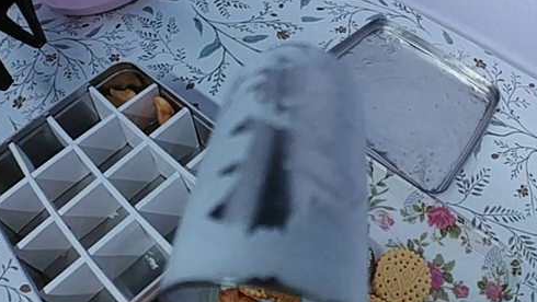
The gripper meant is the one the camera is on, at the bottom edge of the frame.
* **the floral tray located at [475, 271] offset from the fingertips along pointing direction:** 9.7cm
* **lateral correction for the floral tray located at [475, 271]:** right
